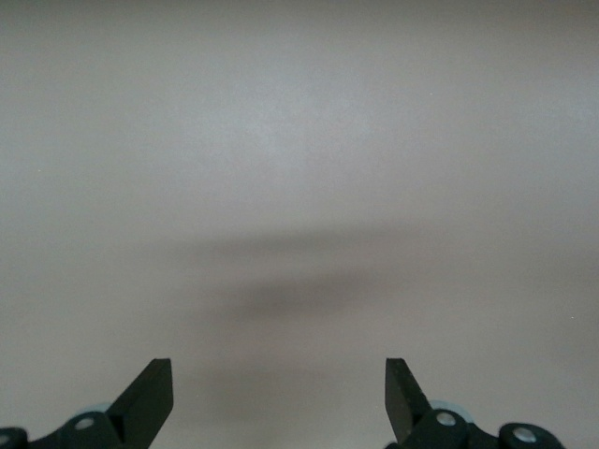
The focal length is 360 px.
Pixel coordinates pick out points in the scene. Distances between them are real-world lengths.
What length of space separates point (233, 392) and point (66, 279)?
304 millimetres

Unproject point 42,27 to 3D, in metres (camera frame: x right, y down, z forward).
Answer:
(-0.350, -0.271, 0.485)

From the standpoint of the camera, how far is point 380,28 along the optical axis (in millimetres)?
502

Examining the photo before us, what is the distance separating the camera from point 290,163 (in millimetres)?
523

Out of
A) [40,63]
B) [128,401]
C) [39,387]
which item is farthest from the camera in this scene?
[39,387]

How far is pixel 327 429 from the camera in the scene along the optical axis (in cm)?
58.1

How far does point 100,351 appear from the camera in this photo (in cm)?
54.9

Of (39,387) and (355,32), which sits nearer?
(355,32)

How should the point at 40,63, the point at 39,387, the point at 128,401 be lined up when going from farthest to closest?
the point at 39,387 → the point at 40,63 → the point at 128,401

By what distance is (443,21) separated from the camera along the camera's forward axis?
504 mm

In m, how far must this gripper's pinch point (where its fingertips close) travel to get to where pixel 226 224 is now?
0.386

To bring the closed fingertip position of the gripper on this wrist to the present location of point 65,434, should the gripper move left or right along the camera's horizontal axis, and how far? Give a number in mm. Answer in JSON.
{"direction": "left", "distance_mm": 56}

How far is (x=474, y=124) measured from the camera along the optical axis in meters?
0.525

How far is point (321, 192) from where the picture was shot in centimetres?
53.0

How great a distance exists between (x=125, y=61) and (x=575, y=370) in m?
0.832

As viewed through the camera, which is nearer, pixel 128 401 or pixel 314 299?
pixel 128 401

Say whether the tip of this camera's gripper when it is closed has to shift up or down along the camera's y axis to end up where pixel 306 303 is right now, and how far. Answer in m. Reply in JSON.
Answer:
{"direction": "down", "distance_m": 0.052}

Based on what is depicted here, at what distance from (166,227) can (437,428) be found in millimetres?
493

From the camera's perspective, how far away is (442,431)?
9.9 centimetres

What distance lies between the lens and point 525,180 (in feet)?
1.768

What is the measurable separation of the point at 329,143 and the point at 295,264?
18.4cm

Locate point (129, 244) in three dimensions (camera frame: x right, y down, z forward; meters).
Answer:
(-0.253, 0.024, 0.529)

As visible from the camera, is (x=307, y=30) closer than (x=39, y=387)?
Yes

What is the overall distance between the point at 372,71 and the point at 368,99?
39 mm

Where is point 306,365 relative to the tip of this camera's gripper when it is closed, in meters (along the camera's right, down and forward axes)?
(0.017, 0.151, 0.401)

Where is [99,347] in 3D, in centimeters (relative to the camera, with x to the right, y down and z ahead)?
(-30.9, 18.1, 54.9)

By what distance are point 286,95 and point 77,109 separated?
293 millimetres
